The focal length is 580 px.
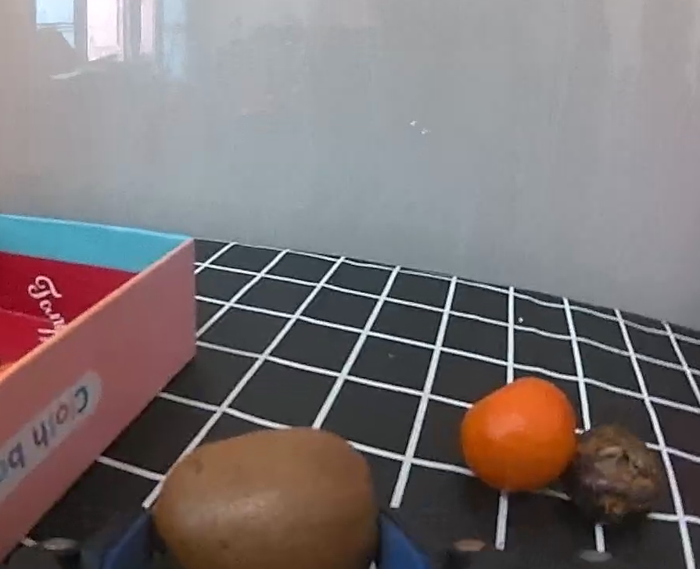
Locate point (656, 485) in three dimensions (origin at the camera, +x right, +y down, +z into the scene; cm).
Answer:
(11.9, 7.0, 18.9)

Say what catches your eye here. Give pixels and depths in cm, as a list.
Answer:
- brown kiwi [267,519]: 13.2 cm
- fruit box [29,445]: 15.3 cm
- checked tablecloth [553,351]: 31.9 cm

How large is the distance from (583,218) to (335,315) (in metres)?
0.205

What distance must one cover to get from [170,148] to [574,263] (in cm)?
32.7

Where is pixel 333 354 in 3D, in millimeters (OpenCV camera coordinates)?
(-8, 35, 289)

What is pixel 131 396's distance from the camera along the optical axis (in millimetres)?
215

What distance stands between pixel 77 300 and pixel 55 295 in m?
0.016

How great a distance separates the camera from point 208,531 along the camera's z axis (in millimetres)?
132

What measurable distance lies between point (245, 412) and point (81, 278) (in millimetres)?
113

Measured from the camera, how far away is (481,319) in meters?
0.346

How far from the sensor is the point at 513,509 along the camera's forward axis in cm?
19.9

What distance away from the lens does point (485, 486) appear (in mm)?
210

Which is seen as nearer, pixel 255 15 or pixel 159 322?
pixel 159 322

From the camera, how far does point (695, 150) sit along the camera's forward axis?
1.193 ft

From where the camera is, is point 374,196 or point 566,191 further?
point 374,196

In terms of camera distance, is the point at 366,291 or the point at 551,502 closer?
the point at 551,502

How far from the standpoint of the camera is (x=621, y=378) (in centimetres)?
29.9

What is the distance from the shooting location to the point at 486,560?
3.31 inches
